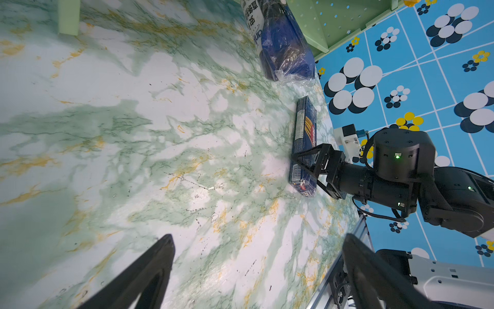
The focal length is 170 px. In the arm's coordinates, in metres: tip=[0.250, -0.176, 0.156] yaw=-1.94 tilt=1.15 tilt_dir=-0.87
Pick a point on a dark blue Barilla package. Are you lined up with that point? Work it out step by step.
Dark blue Barilla package: at (304, 182)
Going straight down, the gripper lands at: (156, 240)
Error right in the picture ≈ 0.260 m
Error up in the picture ≈ 0.099 m
Picture right, in the arm's axes = (cos(yaw), sin(yaw)) = (cos(-1.94), sin(-1.94)) = (-0.361, -0.933)
Picture up, in the arm's axes = (-sin(yaw), cos(yaw)) = (0.933, -0.361)
Move = error right × picture right + error up × picture up = 0.260 × (-0.361, -0.933) + 0.099 × (0.933, -0.361) = (-0.001, -0.278) m
Target = tip + move = (0.250, -0.176) + (-0.001, -0.278) = (0.249, -0.454) m
Distance to move = √((-0.001)² + (-0.278)²) = 0.278 m
Lined up (within 0.02 m)? 0.278 ≥ 0.02, so no
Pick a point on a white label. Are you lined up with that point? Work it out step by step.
White label: at (253, 13)
Going straight down, the gripper lands at: (156, 240)
Error right in the picture ≈ -0.006 m (measured in the arm's xy plane; from this camera angle, the point appears right of the landing spot)
Error up in the picture ≈ 0.193 m
Picture right, in the arm's axes = (cos(yaw), sin(yaw)) = (cos(-1.94), sin(-1.94)) = (-0.361, -0.933)
Picture up, in the arm's axes = (-sin(yaw), cos(yaw)) = (0.933, -0.361)
Move = error right × picture right + error up × picture up = -0.006 × (-0.361, -0.933) + 0.193 × (0.933, -0.361) = (0.182, -0.064) m
Target = tip + move = (0.250, -0.176) + (0.182, -0.064) = (0.432, -0.240) m
Distance to move = √(0.182² + (-0.064)²) = 0.193 m
Lined up (within 0.02 m)? 0.193 ≥ 0.02, so no
